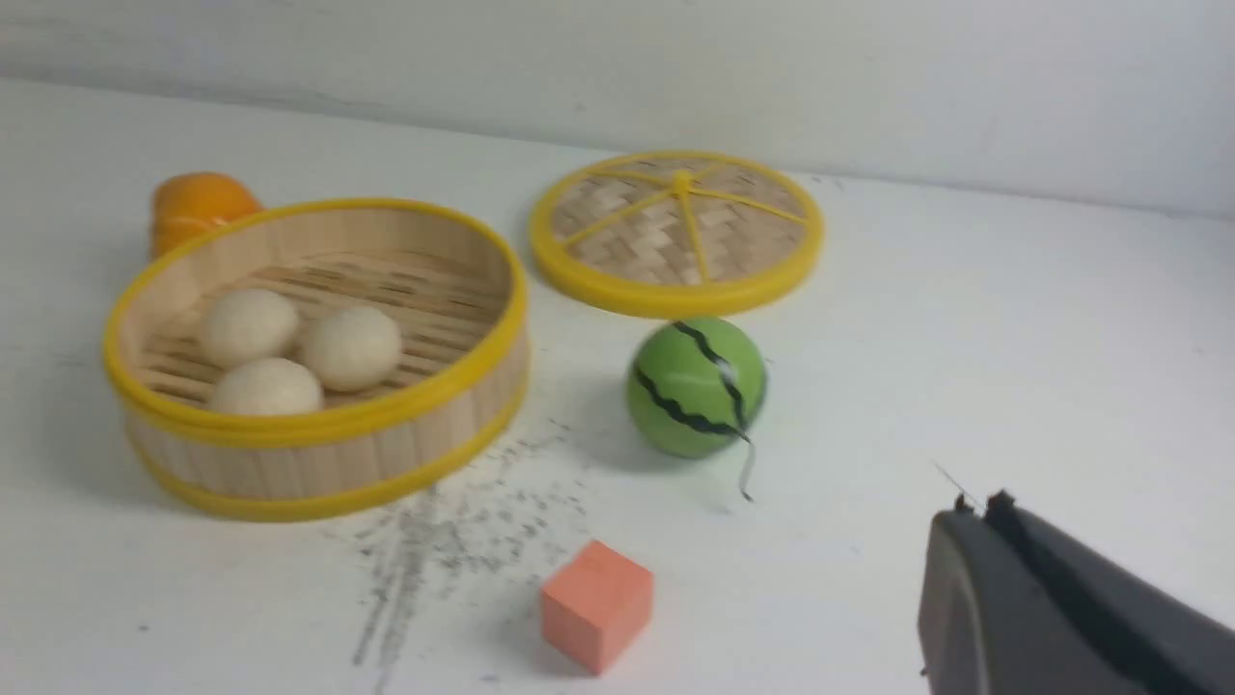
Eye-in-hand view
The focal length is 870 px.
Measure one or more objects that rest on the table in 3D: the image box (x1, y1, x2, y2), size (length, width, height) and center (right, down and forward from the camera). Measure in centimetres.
1. pink cube block: [540, 541, 653, 675], [3.8, 3.7, 3.6], [-0.8, 11.7, 37.9] cm

